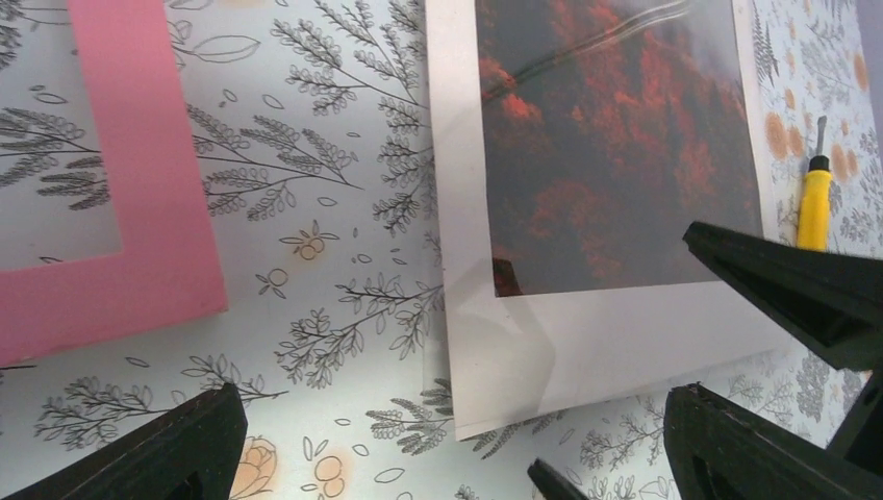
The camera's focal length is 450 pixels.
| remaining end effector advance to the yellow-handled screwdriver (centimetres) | 30.3 |
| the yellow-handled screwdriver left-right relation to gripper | right |
